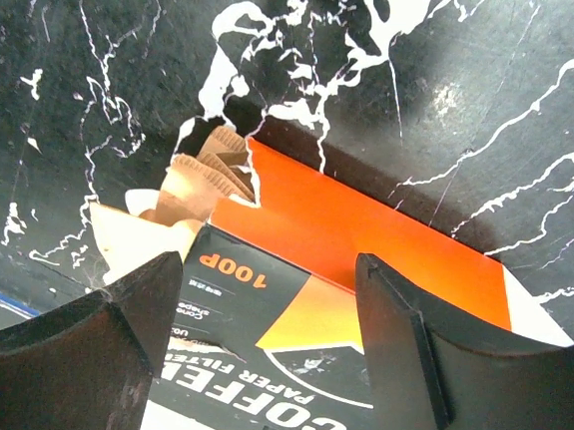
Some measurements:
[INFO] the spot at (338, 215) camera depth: 6.9 in
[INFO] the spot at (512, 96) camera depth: 5.9 in
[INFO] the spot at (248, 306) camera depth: 6.7 in
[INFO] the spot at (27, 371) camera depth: 2.4 in
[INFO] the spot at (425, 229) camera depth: 7.6 in
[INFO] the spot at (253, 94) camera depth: 6.7 in
